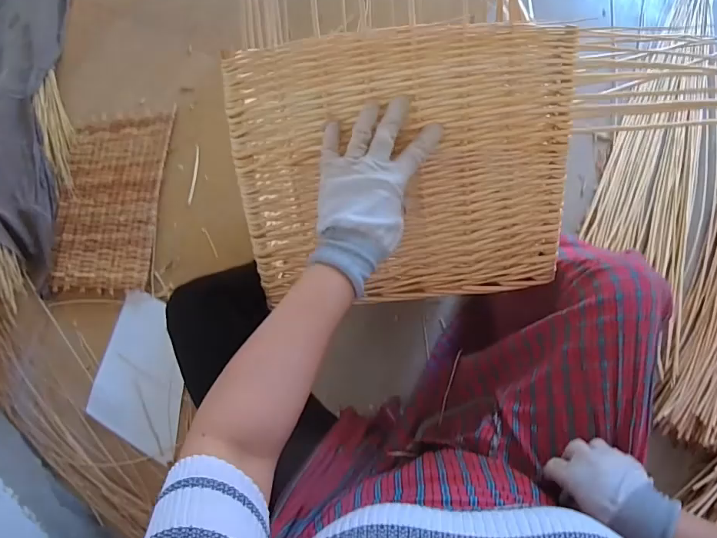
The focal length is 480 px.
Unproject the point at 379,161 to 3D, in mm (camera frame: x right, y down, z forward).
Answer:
(20, -110, 480)

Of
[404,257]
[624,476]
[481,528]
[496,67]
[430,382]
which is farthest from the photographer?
[430,382]

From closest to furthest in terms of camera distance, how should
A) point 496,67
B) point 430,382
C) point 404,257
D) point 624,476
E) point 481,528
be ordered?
point 481,528, point 624,476, point 496,67, point 404,257, point 430,382

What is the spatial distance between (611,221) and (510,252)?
505mm

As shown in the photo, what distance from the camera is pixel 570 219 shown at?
958 millimetres

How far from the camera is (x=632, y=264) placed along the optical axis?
1.643ft

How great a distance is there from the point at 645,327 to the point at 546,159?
23.8 centimetres

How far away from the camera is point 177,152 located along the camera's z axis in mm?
1148

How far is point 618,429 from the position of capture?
473 mm

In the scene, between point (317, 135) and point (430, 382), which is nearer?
point (317, 135)

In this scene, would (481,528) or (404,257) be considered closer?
(481,528)

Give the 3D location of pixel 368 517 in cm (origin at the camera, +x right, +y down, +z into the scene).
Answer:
(-0.3, 17.3, 29.9)

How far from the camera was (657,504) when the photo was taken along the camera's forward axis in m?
0.35

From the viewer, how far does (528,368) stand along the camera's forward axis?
570 millimetres

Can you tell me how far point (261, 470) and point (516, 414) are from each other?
325 millimetres

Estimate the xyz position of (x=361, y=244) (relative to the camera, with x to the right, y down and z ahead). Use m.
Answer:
(0.003, -0.024, 0.454)

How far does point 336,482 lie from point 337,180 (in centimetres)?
34.4

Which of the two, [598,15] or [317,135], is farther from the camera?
[598,15]

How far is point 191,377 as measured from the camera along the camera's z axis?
22.68 inches

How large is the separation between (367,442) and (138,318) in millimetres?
675

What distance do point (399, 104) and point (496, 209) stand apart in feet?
0.59

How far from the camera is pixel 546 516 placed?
0.29 metres

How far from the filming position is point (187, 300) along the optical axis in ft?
1.96
